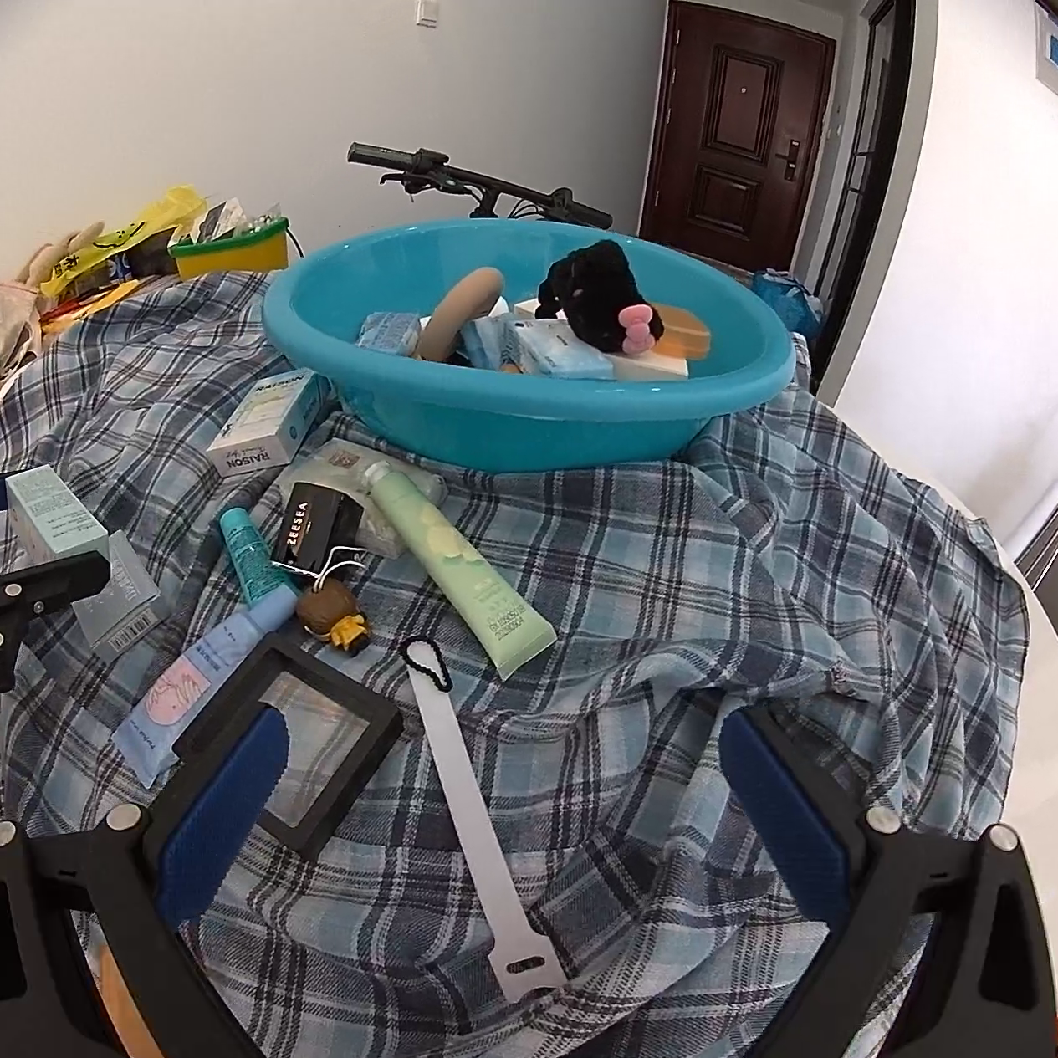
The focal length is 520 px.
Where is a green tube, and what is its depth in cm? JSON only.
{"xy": [508, 628], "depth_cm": 22.0}
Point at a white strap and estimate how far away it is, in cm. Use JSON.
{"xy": [523, 957], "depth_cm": 13.3}
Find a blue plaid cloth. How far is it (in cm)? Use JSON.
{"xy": [774, 564], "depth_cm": 25.5}
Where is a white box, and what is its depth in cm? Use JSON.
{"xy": [267, 428], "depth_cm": 27.8}
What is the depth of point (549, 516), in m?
0.278
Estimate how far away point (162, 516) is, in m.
0.250
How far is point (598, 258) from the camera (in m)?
0.245
